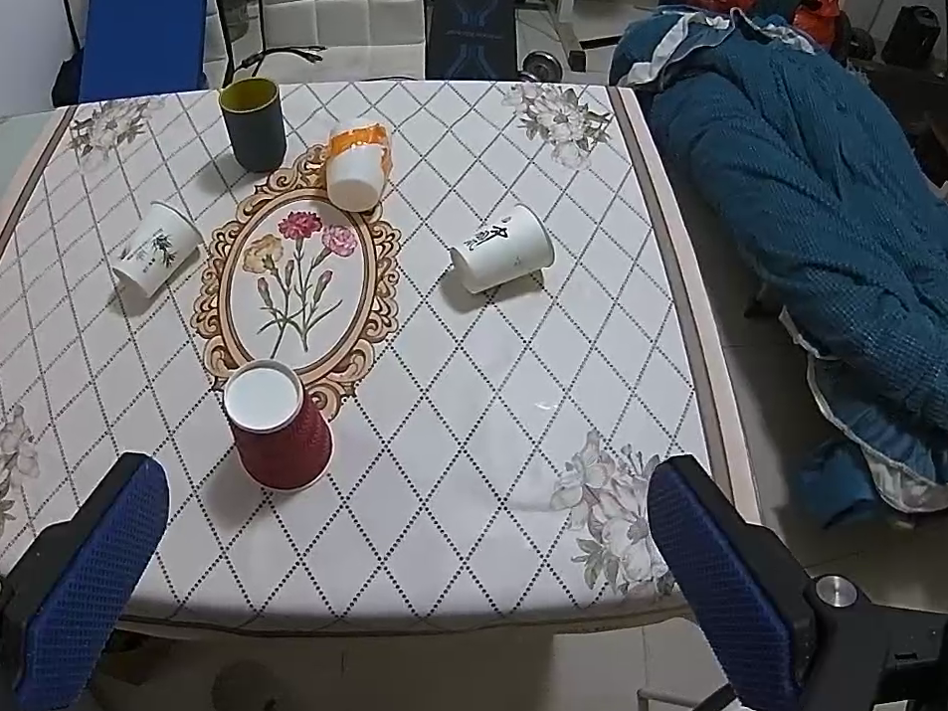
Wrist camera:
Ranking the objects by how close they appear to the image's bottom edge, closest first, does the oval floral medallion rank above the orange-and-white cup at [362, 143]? yes
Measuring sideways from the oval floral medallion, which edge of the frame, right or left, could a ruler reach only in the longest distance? right
